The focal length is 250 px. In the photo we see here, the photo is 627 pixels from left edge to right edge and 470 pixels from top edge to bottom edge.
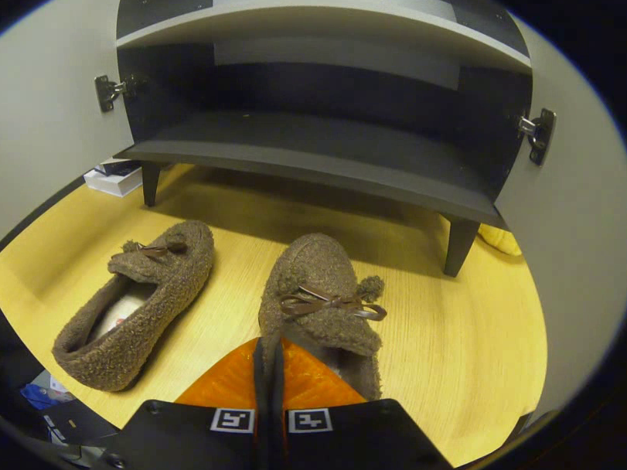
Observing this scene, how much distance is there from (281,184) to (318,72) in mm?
255

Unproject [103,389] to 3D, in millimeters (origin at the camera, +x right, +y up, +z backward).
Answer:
(-145, -132, -93)

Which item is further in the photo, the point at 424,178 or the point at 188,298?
the point at 424,178

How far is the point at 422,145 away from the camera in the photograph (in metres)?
0.324

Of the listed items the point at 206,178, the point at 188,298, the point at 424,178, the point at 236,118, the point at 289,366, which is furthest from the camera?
the point at 206,178

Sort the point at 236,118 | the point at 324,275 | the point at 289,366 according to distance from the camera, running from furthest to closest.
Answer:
the point at 236,118, the point at 324,275, the point at 289,366

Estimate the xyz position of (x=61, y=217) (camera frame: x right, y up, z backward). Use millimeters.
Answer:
(-452, 41, -269)

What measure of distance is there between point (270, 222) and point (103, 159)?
0.781ft

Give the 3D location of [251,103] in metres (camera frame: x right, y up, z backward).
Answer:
(-0.108, 0.293, -0.409)

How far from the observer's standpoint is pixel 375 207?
37.5cm

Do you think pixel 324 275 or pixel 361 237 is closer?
pixel 324 275

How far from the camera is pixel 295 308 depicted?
0.437 feet

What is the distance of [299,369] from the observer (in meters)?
0.102

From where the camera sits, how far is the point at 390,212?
36.9 cm

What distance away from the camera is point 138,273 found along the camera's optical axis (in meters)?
0.149

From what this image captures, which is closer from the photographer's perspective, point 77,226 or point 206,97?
point 77,226

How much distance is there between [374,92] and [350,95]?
4.6 centimetres

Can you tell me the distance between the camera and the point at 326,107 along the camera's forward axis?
0.401 metres

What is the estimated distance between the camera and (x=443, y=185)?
226mm

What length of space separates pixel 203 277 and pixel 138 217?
194mm

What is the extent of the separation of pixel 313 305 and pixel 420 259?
0.216 meters

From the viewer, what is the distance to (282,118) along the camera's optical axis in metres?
0.343

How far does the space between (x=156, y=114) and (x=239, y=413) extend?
1.296ft
